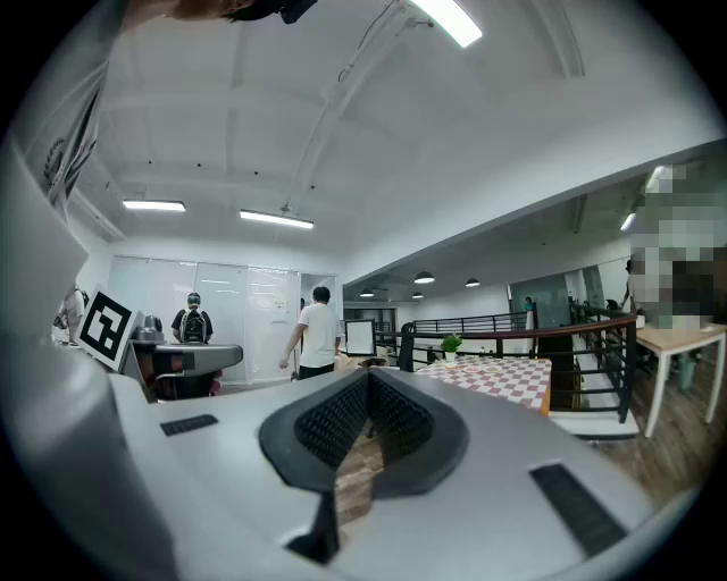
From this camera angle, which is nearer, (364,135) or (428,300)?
(364,135)

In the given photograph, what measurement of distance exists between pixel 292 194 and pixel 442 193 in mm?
2792

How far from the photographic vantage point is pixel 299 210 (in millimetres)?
3475

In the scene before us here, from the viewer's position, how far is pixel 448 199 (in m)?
1.982

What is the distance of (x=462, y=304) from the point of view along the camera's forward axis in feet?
22.590

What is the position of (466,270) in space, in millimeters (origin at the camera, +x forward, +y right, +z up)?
(6615, 4087, 676)

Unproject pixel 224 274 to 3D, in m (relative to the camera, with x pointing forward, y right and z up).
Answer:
(2.898, -2.944, 0.260)

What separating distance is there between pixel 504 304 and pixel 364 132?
695.5 cm

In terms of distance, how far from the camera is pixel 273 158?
221.3 cm

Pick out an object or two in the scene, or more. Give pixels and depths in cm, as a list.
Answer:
- checked table [506, 371]: 99.4 cm

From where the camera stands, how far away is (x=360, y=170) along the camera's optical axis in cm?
277.2

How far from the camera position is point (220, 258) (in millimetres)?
2887

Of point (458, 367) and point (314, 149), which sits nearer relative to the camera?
point (458, 367)

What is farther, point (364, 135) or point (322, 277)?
point (322, 277)

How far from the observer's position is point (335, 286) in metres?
4.216

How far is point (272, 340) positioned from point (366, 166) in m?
3.845

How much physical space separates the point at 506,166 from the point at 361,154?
2144mm

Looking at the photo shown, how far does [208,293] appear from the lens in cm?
266.6
